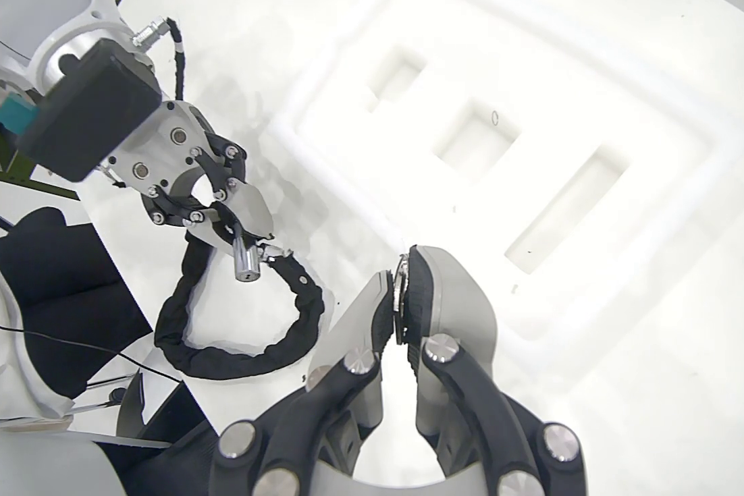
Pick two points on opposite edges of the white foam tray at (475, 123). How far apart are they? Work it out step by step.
Real size ≈ 19.1 cm
Edges: (414, 243), (588, 29)
Size in the image = √((588 - 414)² + (243 - 29)²) = 276 px
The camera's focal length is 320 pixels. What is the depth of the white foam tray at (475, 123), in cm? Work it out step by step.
Depth = focal length × real size / size in the image = 320 × 19.1 / 276 = 22.1 cm
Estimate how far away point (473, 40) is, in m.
0.239
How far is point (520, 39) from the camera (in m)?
0.227
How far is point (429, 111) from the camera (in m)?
0.249
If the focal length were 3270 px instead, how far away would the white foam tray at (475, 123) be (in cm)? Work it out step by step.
Depth = focal length × real size / size in the image = 3270 × 19.1 / 276 = 226.3 cm
